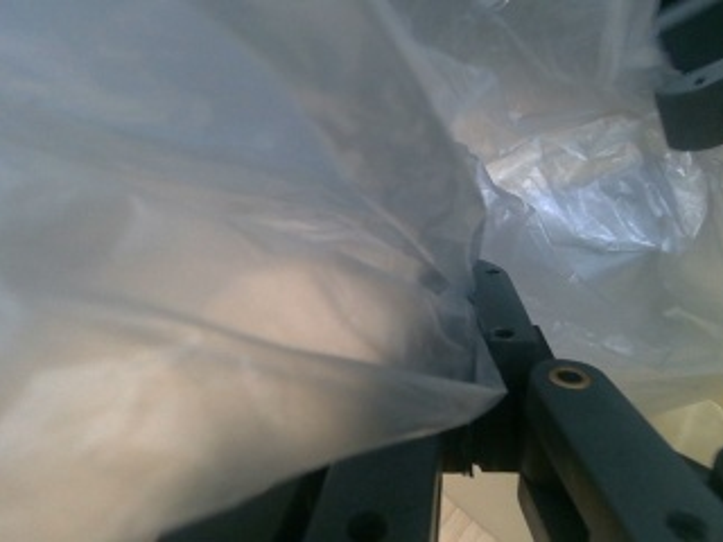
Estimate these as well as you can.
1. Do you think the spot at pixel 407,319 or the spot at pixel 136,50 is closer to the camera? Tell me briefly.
The spot at pixel 407,319 is nearer.
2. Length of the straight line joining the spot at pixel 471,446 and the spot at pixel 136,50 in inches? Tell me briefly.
They're about 3.4 inches apart.
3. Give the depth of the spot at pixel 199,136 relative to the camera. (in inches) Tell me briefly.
Roughly 3.5 inches from the viewpoint.
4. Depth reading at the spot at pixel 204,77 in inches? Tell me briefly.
About 3.6 inches from the camera.
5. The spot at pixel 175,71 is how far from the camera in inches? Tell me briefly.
The depth is 3.6 inches.
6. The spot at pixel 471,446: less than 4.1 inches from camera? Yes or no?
Yes
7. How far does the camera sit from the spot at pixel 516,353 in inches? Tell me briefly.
It's roughly 2.4 inches from the lens.
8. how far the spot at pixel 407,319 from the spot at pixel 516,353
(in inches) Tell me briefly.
Somewhere around 0.6 inches.
